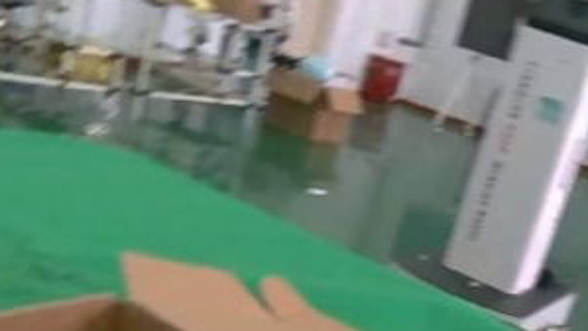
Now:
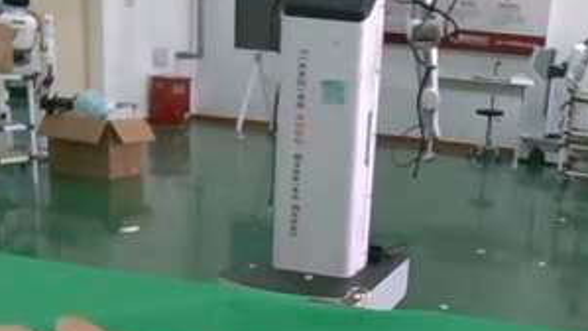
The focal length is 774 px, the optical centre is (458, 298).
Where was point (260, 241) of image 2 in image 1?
[435, 235]
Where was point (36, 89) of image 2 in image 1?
[270, 43]
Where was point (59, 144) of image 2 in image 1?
[277, 98]
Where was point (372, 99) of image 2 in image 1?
[585, 126]
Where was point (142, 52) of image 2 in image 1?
[370, 30]
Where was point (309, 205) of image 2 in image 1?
[494, 215]
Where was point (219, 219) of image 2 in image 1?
[398, 204]
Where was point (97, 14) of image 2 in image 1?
out of view
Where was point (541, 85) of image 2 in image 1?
out of view
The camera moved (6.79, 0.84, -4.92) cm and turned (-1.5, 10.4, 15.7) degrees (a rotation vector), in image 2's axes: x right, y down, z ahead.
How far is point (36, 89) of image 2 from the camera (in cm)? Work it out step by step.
Same point in image 1: (270, 43)
Lens distortion: small
Without the rotation = (270, 43) rotated by (1.5, -10.4, -15.7) degrees = (40, 87)
Parallax in x = 40 - 36 = 4 px, too small to triangulate
Depth ~ 508.3 cm
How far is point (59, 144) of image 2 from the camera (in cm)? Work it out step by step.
Same point in image 1: (277, 98)
Lens distortion: small
Without the rotation = (277, 98) rotated by (1.5, -10.4, -15.7) degrees = (65, 143)
Parallax in x = 65 - 59 = 6 px, too small to triangulate
Depth ~ 501.9 cm
